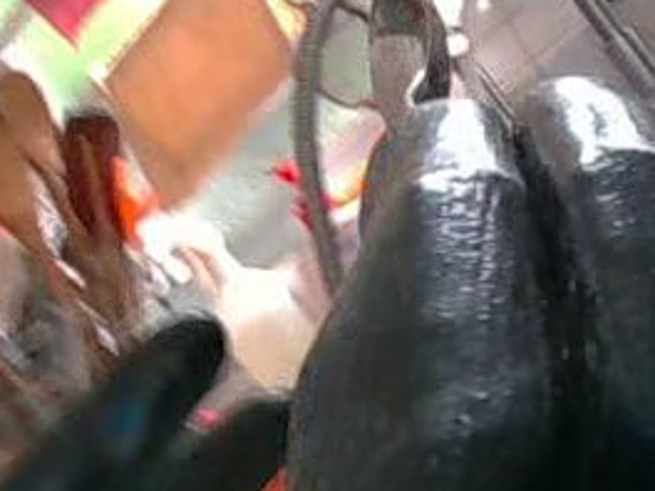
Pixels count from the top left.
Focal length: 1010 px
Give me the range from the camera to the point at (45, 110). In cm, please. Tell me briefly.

Depth: 82.7 cm.

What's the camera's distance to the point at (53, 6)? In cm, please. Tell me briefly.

82.3 cm, roughly.

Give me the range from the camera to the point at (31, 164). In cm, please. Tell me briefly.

I'd say 81.6 cm.

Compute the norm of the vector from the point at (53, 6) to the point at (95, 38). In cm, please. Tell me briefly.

I'd say 4.2 cm.

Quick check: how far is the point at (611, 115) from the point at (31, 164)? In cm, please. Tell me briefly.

Around 78.4 cm, point to point.

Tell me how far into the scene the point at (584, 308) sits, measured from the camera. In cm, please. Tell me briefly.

It's 6.2 cm away.

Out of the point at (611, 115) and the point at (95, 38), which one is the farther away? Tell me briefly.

The more distant is the point at (95, 38).

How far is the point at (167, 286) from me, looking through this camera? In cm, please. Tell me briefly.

Approximately 92.3 cm.

